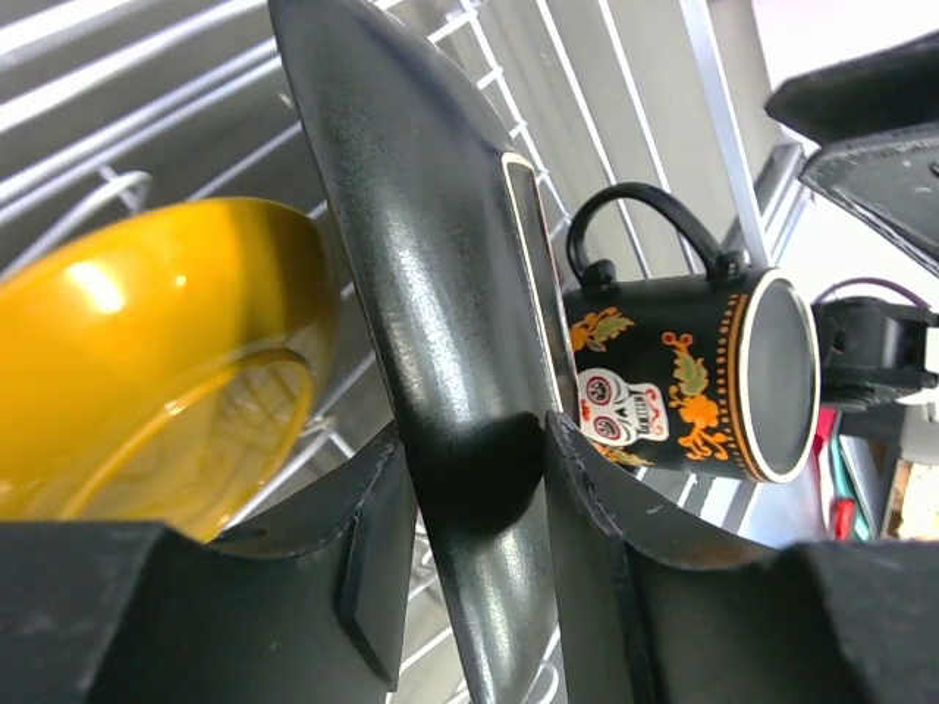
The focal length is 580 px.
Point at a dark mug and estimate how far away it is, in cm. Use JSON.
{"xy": [699, 363], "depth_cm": 25.0}
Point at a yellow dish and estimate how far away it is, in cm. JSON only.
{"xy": [167, 341], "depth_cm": 10.9}
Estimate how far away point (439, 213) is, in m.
0.12
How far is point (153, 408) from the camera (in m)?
0.11
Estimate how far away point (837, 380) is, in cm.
44.0
